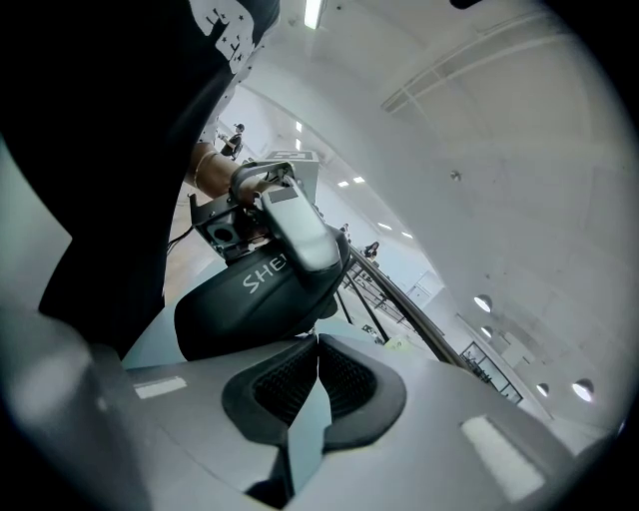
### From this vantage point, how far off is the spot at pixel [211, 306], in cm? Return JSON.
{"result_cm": 7.2}

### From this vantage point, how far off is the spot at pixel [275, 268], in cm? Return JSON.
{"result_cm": 8.7}

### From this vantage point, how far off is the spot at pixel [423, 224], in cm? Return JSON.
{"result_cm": 319.9}

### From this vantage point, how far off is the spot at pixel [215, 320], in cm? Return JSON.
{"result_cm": 6.8}

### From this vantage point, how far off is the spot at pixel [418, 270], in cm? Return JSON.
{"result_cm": 537.0}

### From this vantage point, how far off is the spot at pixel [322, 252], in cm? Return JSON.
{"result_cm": 7.7}

